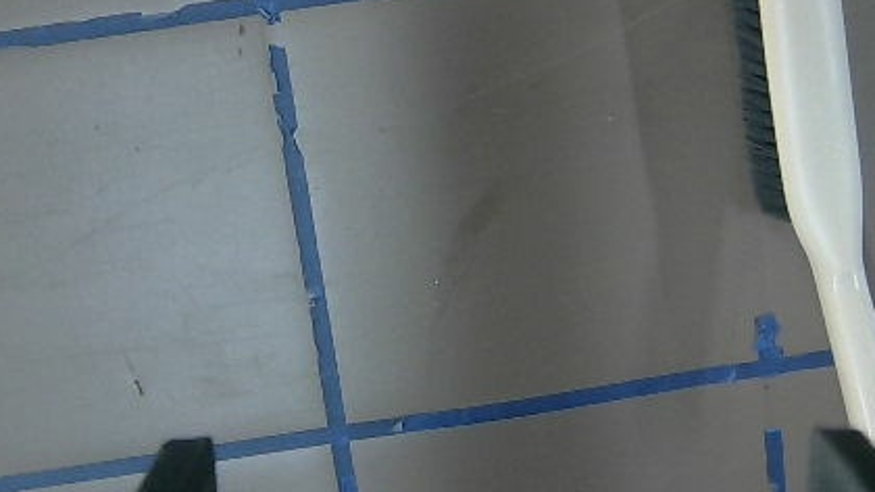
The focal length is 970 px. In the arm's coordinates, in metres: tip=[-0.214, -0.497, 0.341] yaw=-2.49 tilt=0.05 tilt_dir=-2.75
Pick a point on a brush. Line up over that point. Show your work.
Brush: pixel (811, 109)
Where the gripper would land: (427, 139)
Offset right in the picture ≈ 0.179 m
Offset up in the picture ≈ 0.018 m
Picture right, in the arm's axes = (cos(yaw), sin(yaw)) = (cos(-2.49), sin(-2.49)) = (-0.795, -0.606)
Picture up, in the arm's axes = (-sin(yaw), cos(yaw)) = (0.606, -0.795)
Move = offset right × picture right + offset up × picture up = 0.179 × (-0.795, -0.606) + 0.018 × (0.606, -0.795) = (-0.131, -0.123) m
Target = tip + move = (-0.214, -0.497) + (-0.131, -0.123) = (-0.345, -0.620) m
Length of the move = √((-0.131)² + (-0.123)²) = 0.180 m
Lined up to begin with (within 0.02 m)? 0.180 ≥ 0.02, so no
